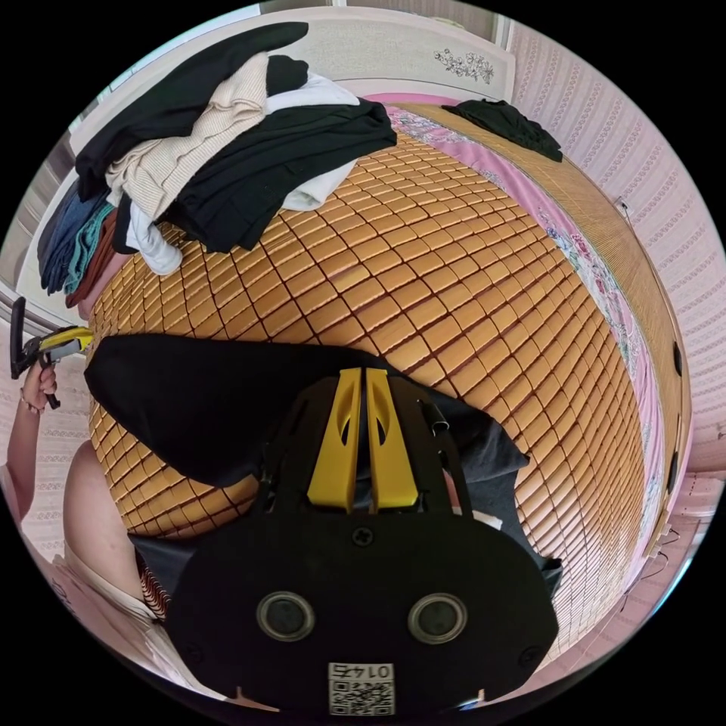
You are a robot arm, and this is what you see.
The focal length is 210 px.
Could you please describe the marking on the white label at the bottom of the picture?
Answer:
It has a black QR code with a short line of upside-down characters above it.
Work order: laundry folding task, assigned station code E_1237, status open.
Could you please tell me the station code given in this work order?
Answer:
The station code in the work order is E_1237.
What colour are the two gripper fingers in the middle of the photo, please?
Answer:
Bright yellow
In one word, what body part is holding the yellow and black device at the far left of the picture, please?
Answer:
Hand
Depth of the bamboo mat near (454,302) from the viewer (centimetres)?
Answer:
17.4 cm
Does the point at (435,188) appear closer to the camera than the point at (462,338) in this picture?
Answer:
no
